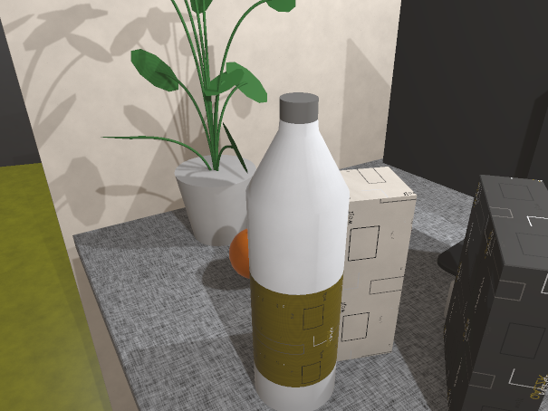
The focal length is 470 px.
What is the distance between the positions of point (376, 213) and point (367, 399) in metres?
0.202

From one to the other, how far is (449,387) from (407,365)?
0.057 meters

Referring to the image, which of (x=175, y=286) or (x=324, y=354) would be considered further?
(x=175, y=286)

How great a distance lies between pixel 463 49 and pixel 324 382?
0.483m

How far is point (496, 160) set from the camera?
654 millimetres

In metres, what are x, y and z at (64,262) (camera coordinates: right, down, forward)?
(-0.854, 0.236, 1.942)

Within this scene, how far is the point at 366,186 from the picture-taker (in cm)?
46.0

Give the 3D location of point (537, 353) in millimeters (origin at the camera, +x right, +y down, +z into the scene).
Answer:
(209, 117, 357)

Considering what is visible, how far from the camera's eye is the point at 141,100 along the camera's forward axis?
909 mm

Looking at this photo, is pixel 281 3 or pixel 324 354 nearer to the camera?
pixel 324 354

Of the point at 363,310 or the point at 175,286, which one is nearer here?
the point at 363,310

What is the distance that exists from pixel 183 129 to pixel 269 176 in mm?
644

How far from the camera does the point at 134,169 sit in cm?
95.6

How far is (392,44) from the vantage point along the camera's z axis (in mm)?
1148

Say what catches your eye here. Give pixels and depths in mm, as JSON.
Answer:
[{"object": "monitor", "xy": [534, 93], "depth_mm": 589}, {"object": "bottle", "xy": [296, 261], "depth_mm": 380}, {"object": "box", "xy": [509, 313], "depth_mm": 347}]

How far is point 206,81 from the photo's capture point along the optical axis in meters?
0.685

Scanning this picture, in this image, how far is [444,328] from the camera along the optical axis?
1.848 ft

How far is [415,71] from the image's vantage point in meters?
0.717
